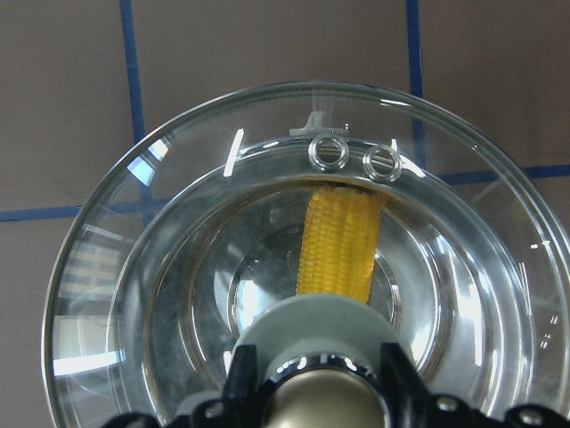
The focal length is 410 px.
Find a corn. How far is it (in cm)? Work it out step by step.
Pixel: (341, 231)
Opposite edges: (303, 238), (375, 247)
Apparent size = √((375 − 303)² + (247 − 238)²) = 73 px
True size ≈ 4.8 cm
Distance from the camera = focal length × true size ÷ apparent size = 410 × 4.8 ÷ 73 = 27.0 cm
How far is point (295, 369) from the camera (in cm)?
13.0
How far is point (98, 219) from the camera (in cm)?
18.6
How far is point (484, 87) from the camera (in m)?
0.343
